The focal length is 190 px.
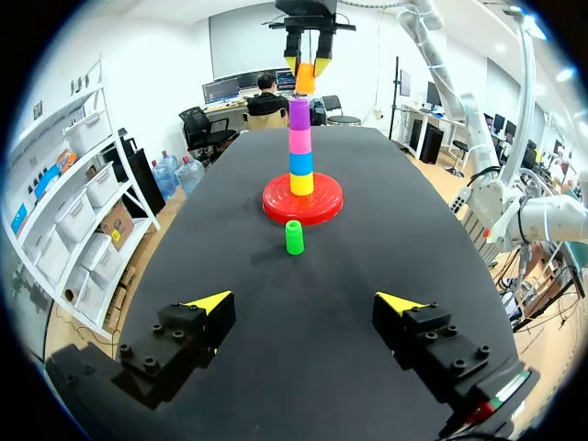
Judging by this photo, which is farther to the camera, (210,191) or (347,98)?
(347,98)

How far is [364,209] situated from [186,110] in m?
2.516

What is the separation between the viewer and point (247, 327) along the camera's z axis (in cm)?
22.2

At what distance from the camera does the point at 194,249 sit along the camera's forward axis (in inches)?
12.70

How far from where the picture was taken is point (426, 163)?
7.648 ft

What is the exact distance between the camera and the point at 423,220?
358 millimetres

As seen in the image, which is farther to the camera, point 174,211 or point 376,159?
point 174,211

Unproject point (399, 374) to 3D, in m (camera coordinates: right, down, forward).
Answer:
(0.116, 0.181, 0.160)

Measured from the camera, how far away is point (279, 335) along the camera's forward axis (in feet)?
0.703

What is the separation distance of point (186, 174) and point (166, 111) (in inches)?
47.85

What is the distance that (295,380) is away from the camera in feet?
0.556

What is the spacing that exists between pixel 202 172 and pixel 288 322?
1850mm

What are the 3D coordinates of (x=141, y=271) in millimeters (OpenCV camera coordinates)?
(-1273, 370, 1102)

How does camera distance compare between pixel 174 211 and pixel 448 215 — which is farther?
pixel 174 211

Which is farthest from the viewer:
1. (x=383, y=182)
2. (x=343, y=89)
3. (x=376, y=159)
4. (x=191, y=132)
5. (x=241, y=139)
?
(x=343, y=89)

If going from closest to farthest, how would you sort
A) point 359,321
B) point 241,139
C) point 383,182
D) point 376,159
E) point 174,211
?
point 359,321 < point 383,182 < point 376,159 < point 241,139 < point 174,211

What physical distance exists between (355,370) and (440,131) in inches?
118.96

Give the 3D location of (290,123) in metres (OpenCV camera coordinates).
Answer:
(-0.021, -0.175, 0.303)

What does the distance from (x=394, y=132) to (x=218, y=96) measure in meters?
2.933

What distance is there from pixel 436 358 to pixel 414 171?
23.73 inches

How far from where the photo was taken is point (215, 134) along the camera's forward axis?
2.181 meters

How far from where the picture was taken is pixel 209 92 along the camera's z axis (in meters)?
2.252

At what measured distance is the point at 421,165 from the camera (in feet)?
7.410
